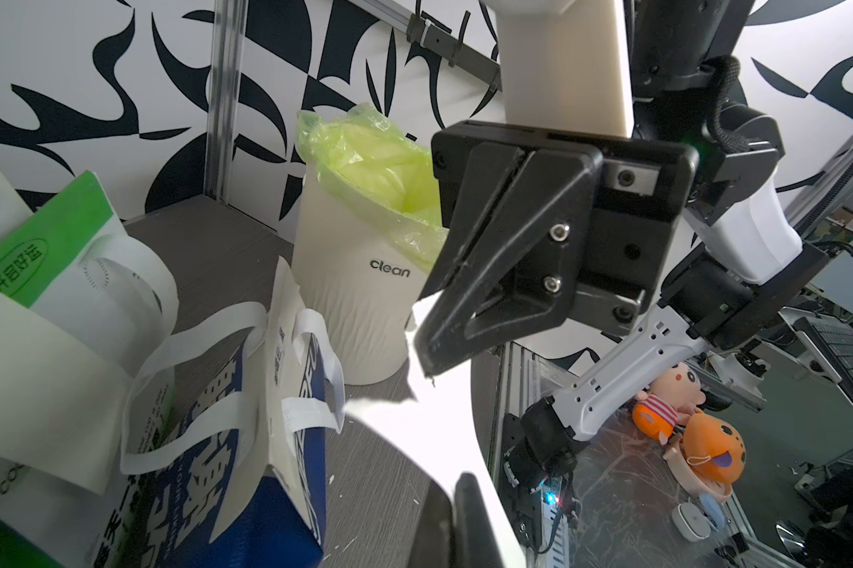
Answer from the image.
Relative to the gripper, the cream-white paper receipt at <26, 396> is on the left.
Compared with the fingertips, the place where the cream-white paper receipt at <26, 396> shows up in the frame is higher.
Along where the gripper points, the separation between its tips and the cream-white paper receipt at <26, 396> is 0.086 meters.
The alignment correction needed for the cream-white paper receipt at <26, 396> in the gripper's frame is 0.228 meters to the left and 0.044 meters down.
